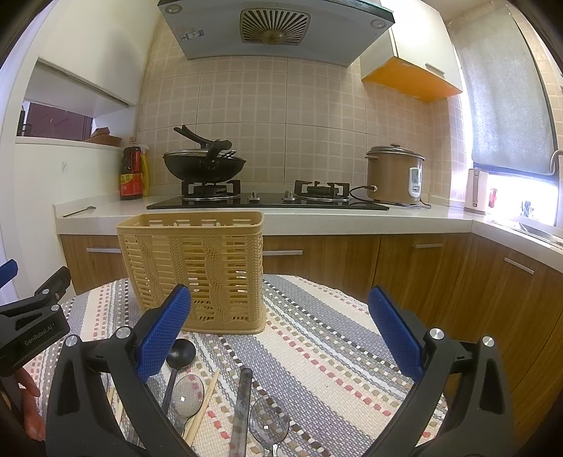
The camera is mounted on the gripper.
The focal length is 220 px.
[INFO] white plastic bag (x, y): Can't see any white plastic bag.
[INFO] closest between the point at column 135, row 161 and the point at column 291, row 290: The point at column 291, row 290.
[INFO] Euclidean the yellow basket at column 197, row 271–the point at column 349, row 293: 48.5 cm.
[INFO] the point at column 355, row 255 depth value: 55.0 cm.
